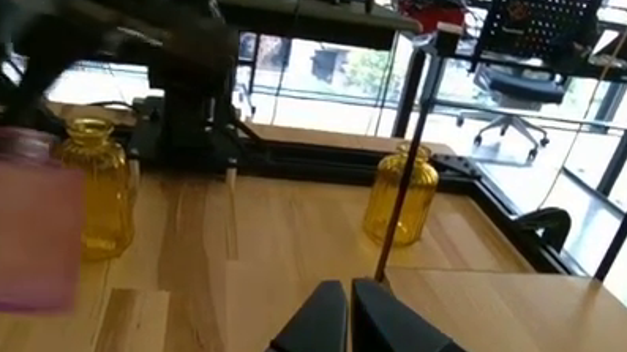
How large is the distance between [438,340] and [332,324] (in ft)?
0.054

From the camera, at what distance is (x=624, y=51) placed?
2800 millimetres

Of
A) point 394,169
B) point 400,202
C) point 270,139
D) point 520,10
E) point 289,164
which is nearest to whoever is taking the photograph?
point 400,202

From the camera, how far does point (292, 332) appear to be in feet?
0.254

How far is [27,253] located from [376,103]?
136.78 inches

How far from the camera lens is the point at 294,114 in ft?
10.915

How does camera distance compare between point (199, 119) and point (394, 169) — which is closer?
point (394, 169)

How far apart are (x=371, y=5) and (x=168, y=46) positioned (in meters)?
0.895

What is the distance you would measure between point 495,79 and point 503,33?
956 mm

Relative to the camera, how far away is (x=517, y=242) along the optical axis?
22.43 inches

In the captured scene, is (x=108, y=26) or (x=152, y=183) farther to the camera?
(x=152, y=183)

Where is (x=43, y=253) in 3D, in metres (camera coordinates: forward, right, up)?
(0.222, -0.120, -0.034)

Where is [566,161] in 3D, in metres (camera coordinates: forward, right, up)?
(3.384, 1.640, 0.087)

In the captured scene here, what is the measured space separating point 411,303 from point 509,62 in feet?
7.612

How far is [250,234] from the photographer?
49.4cm

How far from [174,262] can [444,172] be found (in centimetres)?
39.6

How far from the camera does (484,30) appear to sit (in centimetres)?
235.5

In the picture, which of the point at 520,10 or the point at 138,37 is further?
the point at 520,10

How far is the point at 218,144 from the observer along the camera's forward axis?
605mm

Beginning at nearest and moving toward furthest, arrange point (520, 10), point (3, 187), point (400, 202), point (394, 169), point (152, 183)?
point (3, 187), point (400, 202), point (394, 169), point (152, 183), point (520, 10)

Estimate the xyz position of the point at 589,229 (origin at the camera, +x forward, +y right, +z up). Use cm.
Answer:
(270.8, 145.0, -28.5)

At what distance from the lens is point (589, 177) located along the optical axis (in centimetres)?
330.8

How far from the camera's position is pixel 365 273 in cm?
47.0
